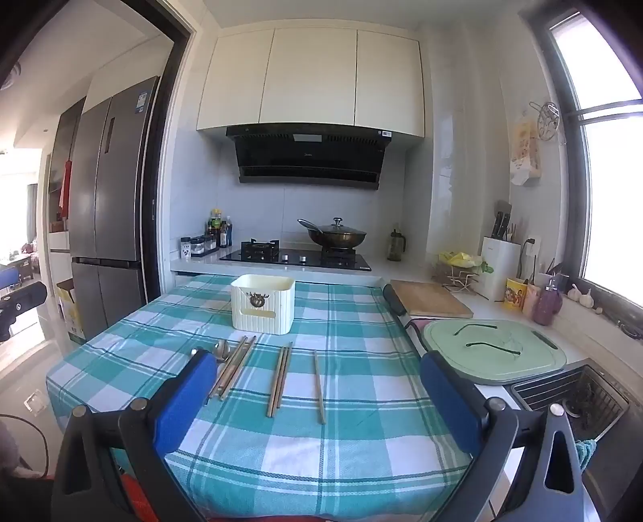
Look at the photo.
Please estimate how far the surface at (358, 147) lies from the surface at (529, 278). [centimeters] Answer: Looks like 110.3 cm.
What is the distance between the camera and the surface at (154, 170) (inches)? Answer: The depth is 35.6 in.
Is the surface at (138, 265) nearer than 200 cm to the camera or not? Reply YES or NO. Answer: YES
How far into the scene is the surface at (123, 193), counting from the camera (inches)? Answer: I'd estimate 37.5 in.
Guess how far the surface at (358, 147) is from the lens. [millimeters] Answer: It's roughly 1257 mm from the lens.
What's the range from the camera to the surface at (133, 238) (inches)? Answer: Depth: 39.8 in.
